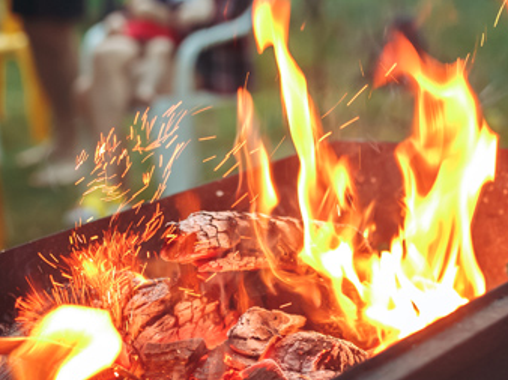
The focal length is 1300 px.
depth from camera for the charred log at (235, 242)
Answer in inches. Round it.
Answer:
33 in.
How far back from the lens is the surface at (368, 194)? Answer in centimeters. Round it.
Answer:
104 cm.
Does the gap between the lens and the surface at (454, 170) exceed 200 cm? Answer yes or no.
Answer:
No.
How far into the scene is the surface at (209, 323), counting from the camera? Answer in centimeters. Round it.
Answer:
84 cm.
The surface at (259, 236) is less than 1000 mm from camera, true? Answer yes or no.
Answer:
Yes.
